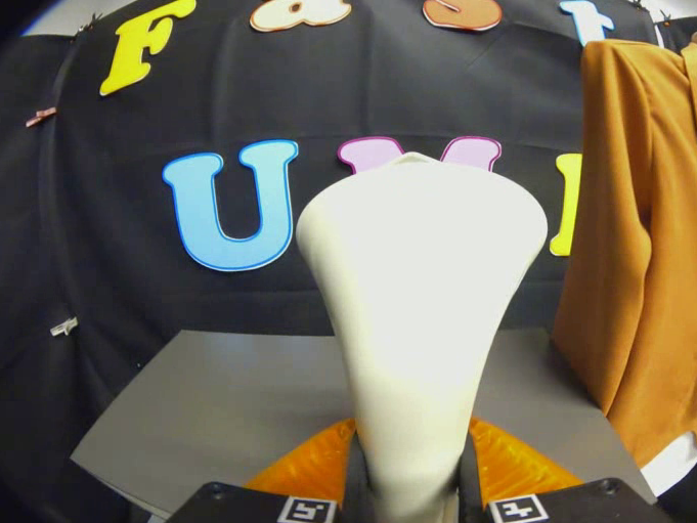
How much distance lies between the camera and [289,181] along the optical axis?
0.75m

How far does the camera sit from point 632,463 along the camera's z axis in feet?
0.50

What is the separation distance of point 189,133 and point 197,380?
642 mm

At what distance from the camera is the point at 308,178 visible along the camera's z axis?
2.446 ft

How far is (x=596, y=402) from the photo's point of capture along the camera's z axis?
23.3 centimetres

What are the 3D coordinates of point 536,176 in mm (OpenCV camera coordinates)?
(480, -265, 751)

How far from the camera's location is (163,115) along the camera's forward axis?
2.194 feet

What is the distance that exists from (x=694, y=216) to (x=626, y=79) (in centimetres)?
15.8

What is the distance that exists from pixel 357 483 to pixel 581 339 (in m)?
0.30

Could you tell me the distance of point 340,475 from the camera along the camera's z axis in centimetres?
8.7

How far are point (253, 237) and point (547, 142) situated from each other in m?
0.80

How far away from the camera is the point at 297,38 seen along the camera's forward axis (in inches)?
24.46

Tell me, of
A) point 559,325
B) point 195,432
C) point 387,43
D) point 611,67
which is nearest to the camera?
point 611,67

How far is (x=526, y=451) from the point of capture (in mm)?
88

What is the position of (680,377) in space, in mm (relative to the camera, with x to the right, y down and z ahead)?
(340, 140, 199)

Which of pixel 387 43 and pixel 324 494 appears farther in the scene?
pixel 387 43

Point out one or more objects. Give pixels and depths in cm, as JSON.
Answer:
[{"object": "garment steamer", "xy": [417, 303], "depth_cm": 9.9}, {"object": "orange shirt", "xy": [684, 253], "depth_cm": 18.5}, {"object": "grey worktop", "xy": [233, 405], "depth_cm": 31.1}]

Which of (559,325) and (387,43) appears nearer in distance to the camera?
(559,325)
